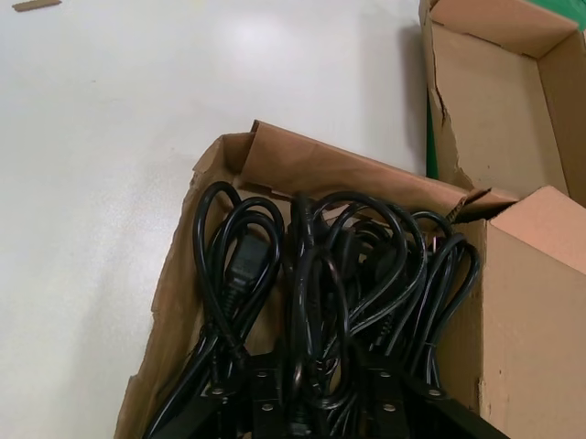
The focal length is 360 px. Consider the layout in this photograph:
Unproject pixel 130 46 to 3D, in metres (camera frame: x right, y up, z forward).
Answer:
(-0.139, 0.148, 0.299)

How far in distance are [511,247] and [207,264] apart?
0.248 metres

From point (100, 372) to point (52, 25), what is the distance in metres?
0.272

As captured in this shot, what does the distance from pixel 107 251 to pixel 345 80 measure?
26.1cm

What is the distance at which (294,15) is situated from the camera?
360 mm

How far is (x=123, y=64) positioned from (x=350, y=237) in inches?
9.14

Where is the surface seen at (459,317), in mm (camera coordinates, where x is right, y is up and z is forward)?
(124, -73, 269)

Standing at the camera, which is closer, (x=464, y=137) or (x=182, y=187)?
(x=182, y=187)

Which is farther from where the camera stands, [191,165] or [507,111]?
[507,111]

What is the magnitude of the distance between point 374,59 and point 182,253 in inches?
11.22

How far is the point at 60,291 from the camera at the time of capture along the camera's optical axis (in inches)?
9.04

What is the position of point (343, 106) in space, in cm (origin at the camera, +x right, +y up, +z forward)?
(4.6, 10.9, 34.0)

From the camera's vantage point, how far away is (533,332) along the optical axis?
0.279 meters

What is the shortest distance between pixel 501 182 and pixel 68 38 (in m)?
0.414

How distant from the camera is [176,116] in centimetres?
29.1

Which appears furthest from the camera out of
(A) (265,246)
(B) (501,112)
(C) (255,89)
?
(B) (501,112)

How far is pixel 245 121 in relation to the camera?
306 mm

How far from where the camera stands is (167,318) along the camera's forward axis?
0.683 feet

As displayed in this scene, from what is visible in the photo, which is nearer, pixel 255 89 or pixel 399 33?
pixel 255 89

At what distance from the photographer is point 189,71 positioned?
0.306 meters

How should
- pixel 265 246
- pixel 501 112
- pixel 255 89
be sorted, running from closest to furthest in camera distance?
1. pixel 265 246
2. pixel 255 89
3. pixel 501 112

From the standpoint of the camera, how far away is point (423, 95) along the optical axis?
0.374 metres

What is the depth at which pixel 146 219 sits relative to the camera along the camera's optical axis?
0.259 m
